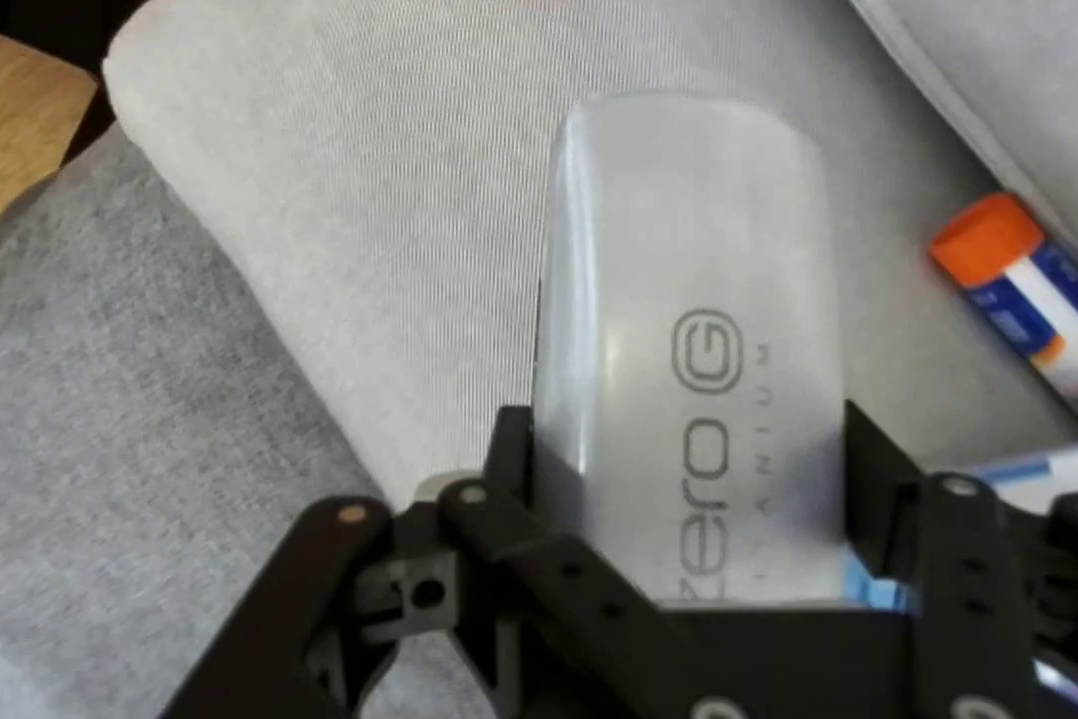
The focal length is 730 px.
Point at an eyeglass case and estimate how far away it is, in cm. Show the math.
Pixel: (684, 250)
Edge pixels: (536, 359), (841, 345)
Span in the image = sqrt((841 - 536)^2 + (359 - 345)^2) = 305 px
Physical span ≈ 6.4 cm
Distance = focal length * physical span / span in the image = 730 * 6.4 / 305 = 15.3 cm
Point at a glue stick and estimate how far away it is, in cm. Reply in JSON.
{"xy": [1043, 311], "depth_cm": 23.0}
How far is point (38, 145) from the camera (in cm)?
105.2
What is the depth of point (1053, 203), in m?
0.217
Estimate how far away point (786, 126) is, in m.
0.160
